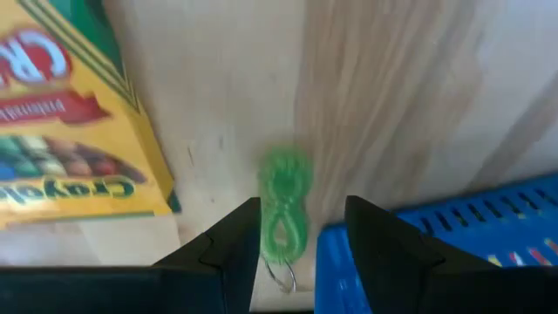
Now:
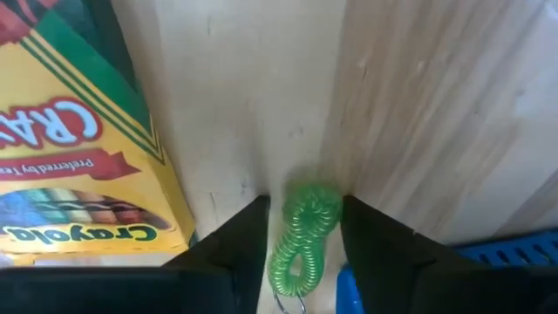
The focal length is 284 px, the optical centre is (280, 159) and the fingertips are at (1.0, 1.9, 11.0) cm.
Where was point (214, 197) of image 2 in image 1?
[191, 153]
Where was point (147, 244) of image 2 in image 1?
[126, 202]
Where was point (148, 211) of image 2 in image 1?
[124, 162]
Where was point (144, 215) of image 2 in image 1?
[120, 166]
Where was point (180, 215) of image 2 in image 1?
[158, 168]
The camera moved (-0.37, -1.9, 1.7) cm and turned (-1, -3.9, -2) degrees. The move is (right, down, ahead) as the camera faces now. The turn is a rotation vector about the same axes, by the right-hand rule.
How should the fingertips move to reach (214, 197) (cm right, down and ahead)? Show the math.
Same point in image 1: (191, 153)
Lens distortion: small
Corrected for the turn = (191, 153) rotated by (1, 3.9, 2) degrees = (212, 145)
Disparity in y = 145 − 197 = -52 px
Pixels from centre = 145 − 159 = -14 px
Depth = (focal length × move down − pixels from centre × move ahead) ÷ disparity = (284 × (-1.9) − (-14) × 1.7) ÷ (-52) = (-539.6 − (-23.8)) ÷ (-52) = -515.8 ÷ (-52) = 9.9 cm
Right of the camera = (x − centre x) × depth ÷ focal length = (214 − 280) × 9.9 ÷ 284 = -2.3 cm
Down from the camera = (y − centre y) × depth ÷ focal length = (197 − 159) × 9.9 ÷ 284 = 1.3 cm
Offset = (right, down, depth) − fingertips = (-2.3, 1.3, 9.9) − (1.0, 1.9, 11.0) = (-3.3, -0.6, -1.1) cm
Is that point where the fingertips would close? maybe
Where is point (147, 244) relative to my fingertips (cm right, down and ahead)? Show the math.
Same point in image 1: (126, 202)
Lens distortion: small
Corrected for the turn = (126, 202) rotated by (1, 3.9, 2) degrees = (149, 191)
Disparity in y = 191 − 244 = -53 px
Pixels from centre = 191 − 159 = 32 px
Depth = (focal length × move down − pixels from centre × move ahead) ÷ disparity = (284 × (-1.9) − 32 × 1.7) ÷ (-53) = (-539.6 − 54.4) ÷ (-53) = -594 ÷ (-53) = 11.2 cm
Right of the camera = (x − centre x) × depth ÷ focal length = (147 − 280) × 11.2 ÷ 284 = -5.2 cm
Down from the camera = (y − centre y) × depth ÷ focal length = (244 − 159) × 11.2 ÷ 284 = 3.4 cm
Offset = (right, down, depth) − fingertips = (-5.2, 3.4, 11.2) − (1.0, 1.9, 11.0) = (-6.2, 1.5, 0.2) cm
Is that point where the fingertips would close? no
